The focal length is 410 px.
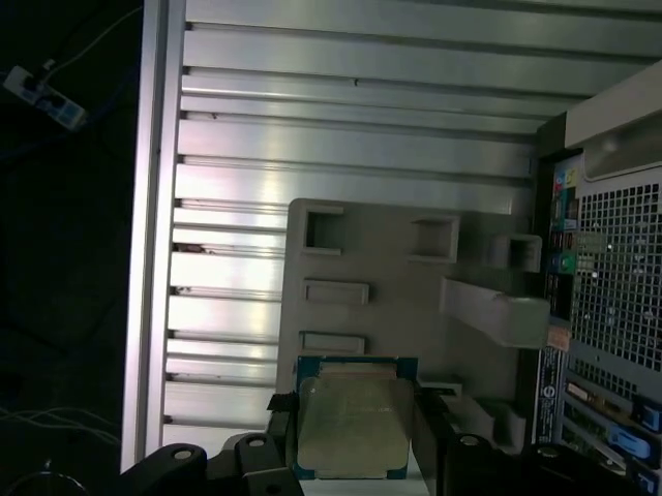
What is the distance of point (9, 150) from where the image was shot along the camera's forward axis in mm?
1097

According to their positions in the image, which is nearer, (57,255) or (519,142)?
(519,142)

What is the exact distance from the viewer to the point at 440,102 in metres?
0.367

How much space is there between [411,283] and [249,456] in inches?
11.05

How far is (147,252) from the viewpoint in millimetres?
365

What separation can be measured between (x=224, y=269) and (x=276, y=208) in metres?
0.072

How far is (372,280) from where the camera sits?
0.363 m

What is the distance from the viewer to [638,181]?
256mm

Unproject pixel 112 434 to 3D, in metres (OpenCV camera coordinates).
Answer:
(-0.632, 0.525, 1.170)

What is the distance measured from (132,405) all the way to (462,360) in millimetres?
301

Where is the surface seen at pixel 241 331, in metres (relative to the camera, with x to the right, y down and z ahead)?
(-0.081, 0.071, 0.369)

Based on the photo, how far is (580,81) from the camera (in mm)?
367

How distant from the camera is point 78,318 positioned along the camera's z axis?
1156 mm

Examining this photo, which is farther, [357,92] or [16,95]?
[16,95]

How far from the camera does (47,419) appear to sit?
117.0 centimetres

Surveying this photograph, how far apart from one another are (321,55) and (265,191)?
13.2 cm

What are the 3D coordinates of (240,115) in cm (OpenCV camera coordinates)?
(-8.1, -12.4, 36.5)

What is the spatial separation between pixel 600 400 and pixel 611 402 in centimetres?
1.7

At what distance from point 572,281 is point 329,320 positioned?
7.86 inches

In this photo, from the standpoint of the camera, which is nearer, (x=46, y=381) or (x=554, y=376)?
(x=554, y=376)

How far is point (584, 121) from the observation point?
0.958 feet
